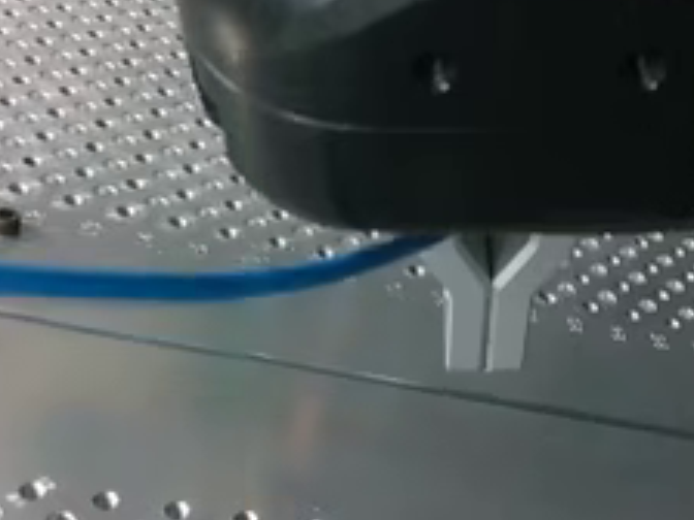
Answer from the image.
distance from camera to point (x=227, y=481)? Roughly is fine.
29 cm
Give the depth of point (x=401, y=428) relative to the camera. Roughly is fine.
32 cm
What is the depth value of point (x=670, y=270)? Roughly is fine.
45 cm
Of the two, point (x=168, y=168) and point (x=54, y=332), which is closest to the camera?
point (x=54, y=332)
